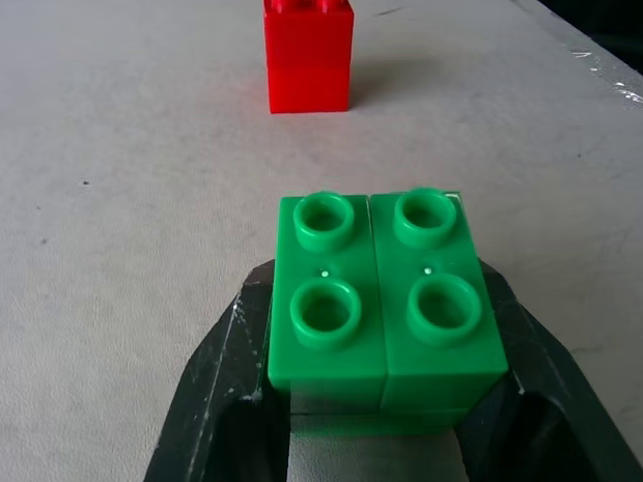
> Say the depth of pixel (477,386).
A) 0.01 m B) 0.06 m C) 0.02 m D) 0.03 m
B)
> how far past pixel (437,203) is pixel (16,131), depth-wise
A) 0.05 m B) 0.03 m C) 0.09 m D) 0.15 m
C)
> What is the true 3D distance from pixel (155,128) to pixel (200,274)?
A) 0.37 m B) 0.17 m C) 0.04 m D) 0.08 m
D)
